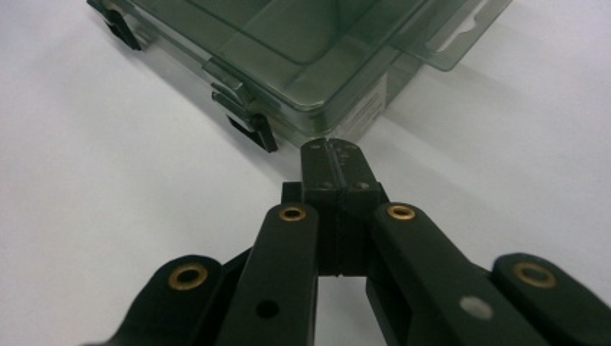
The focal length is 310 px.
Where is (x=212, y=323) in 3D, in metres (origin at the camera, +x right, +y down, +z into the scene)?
(-0.016, 0.026, 0.054)

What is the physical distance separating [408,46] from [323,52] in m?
0.030

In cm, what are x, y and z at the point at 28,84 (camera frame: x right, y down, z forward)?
(-17.6, -5.6, 19.8)

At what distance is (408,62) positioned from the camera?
12.6 cm

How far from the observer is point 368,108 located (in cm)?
12.3

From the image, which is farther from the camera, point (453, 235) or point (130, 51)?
point (130, 51)

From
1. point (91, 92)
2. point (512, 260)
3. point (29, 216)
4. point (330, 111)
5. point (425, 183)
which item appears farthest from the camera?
point (91, 92)

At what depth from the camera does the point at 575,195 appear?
0.365 ft

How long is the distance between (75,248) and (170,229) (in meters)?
0.047

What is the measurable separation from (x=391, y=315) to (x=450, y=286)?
0.071ft

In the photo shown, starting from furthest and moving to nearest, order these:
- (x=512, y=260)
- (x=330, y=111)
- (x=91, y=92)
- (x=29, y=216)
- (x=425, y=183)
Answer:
(x=91, y=92) → (x=29, y=216) → (x=425, y=183) → (x=330, y=111) → (x=512, y=260)

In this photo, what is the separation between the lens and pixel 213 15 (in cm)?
12.2

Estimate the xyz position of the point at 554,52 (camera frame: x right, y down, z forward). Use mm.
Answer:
(110, -53, 137)

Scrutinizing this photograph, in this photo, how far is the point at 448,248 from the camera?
0.206 feet

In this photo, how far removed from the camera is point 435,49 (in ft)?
0.346

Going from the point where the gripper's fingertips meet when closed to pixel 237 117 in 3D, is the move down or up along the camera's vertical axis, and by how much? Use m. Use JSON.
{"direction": "up", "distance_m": 0.028}

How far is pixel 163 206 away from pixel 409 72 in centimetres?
12.4

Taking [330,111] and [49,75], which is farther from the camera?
[49,75]

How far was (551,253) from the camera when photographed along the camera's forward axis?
0.105m

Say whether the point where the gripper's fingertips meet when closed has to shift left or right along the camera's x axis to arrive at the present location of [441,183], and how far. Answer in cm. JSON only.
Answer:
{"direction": "right", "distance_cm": 4.5}

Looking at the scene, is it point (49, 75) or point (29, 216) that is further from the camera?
point (49, 75)

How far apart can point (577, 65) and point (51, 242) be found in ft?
0.810

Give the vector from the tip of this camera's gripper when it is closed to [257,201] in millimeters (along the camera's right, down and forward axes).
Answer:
(-29, 6, 22)

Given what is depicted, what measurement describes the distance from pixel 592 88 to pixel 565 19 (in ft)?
0.130

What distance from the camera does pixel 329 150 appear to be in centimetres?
10.1

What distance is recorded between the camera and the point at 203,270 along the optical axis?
0.062m

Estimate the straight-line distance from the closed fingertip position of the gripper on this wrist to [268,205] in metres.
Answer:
0.032
